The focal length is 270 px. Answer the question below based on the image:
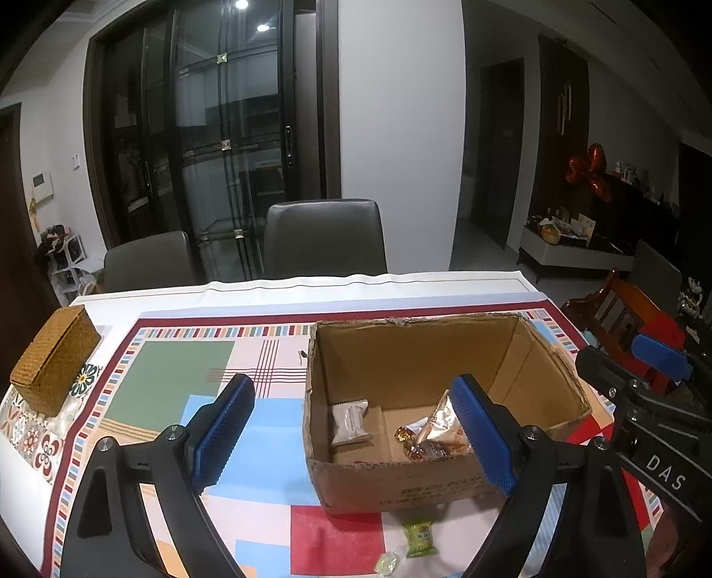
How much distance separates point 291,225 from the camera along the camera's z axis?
830mm

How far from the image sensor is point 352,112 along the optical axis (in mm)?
996

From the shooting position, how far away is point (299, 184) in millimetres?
1285

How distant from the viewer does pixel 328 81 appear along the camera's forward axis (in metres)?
0.911

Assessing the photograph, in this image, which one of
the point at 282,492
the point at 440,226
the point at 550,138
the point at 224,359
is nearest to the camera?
the point at 282,492

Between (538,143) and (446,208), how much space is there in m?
1.495

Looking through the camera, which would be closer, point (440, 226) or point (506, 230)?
point (440, 226)

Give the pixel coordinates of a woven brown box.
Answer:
(55,357)

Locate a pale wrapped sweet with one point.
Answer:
[387,563]

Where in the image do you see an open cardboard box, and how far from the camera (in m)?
[399,485], 0.163 m

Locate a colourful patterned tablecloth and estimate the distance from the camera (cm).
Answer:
[178, 378], 37.5 cm

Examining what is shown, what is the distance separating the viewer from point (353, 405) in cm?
31.6

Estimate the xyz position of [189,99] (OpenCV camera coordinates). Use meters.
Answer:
(-0.852, -1.061, 0.939)

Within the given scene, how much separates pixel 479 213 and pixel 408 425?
338.9 centimetres

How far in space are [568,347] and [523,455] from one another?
0.513 m

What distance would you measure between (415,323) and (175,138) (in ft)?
5.162

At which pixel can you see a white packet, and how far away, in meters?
[349,420], 0.290 meters

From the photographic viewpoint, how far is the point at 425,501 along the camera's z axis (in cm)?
20.3

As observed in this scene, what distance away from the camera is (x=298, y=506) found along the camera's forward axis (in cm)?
23.2

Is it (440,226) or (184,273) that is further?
(440,226)

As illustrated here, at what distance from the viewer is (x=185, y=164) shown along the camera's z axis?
1.154m

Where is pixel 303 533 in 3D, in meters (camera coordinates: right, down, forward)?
(-0.051, 0.240, 0.206)

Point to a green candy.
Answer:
[419,538]
